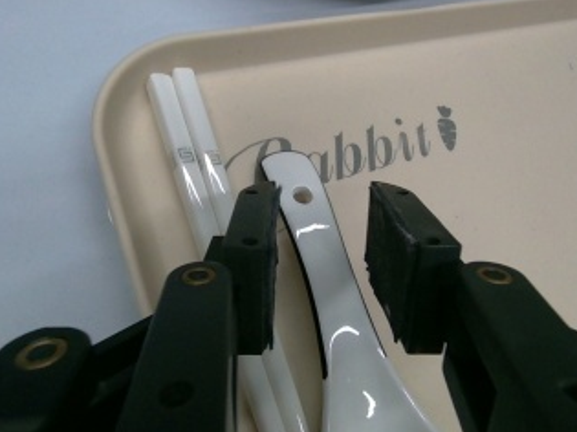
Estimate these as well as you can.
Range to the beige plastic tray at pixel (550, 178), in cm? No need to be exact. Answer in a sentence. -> The depth is 16 cm.
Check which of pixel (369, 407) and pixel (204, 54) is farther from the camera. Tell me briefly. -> Pixel (204, 54).
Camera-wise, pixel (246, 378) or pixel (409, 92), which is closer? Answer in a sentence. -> Pixel (246, 378) is nearer the lens.
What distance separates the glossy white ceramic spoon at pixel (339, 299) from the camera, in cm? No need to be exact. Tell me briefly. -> Depth: 10 cm.
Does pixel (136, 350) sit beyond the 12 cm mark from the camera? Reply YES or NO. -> NO
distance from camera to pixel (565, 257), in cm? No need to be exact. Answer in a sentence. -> The camera is 15 cm from pixel (565, 257).
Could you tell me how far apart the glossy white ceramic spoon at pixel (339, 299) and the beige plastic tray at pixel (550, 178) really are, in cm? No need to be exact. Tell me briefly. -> roughly 12 cm
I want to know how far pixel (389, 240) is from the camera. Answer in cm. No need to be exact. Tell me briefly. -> Maybe 9 cm.
